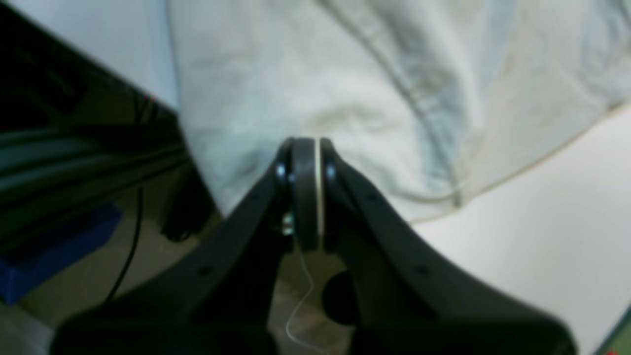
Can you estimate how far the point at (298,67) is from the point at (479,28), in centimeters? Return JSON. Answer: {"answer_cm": 9.4}
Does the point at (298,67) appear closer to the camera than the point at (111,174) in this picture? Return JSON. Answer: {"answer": true}
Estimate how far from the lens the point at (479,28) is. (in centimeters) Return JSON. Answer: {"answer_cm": 13.6}
